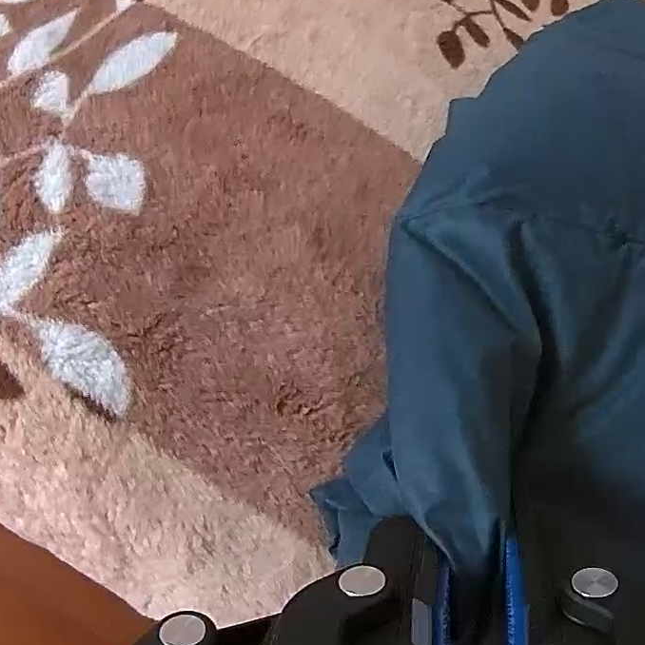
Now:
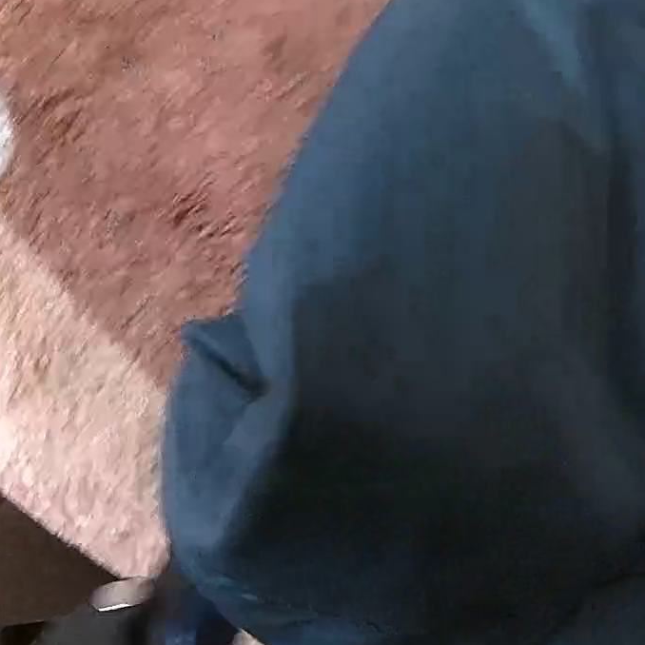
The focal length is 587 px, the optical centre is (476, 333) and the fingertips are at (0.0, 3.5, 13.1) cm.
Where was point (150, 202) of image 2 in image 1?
[256, 397]
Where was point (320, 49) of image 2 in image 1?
[353, 228]
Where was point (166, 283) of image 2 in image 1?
[287, 458]
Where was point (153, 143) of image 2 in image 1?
[242, 347]
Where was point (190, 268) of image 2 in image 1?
[301, 443]
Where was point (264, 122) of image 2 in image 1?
[326, 307]
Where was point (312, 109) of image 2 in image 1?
[362, 286]
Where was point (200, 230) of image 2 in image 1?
[299, 411]
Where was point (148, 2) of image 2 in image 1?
[198, 220]
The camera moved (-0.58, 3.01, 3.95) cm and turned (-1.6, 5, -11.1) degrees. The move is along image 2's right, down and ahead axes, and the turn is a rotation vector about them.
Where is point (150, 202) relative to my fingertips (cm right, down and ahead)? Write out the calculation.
Match in image 1: (256, 397)
Lens distortion: too large to triangulate
Depth ≈ 11.5 cm
Right of the camera ≈ -7.3 cm
Down from the camera ≈ -3.0 cm
From the fingertips = (right, down, depth) − fingertips = (-7.3, -3.0, 11.5) − (0.0, 3.5, 13.1) = (-7.3, -6.5, -1.6) cm
Between the fingers? no
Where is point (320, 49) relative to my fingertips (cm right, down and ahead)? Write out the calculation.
Match in image 1: (353, 228)
Lens distortion: too large to triangulate
Depth ≈ 14.5 cm
Right of the camera ≈ -4.3 cm
Down from the camera ≈ -7.9 cm
From the fingertips = (right, down, depth) − fingertips = (-4.3, -7.9, 14.5) − (0.0, 3.5, 13.1) = (-4.3, -11.4, 1.4) cm
Between the fingers? no
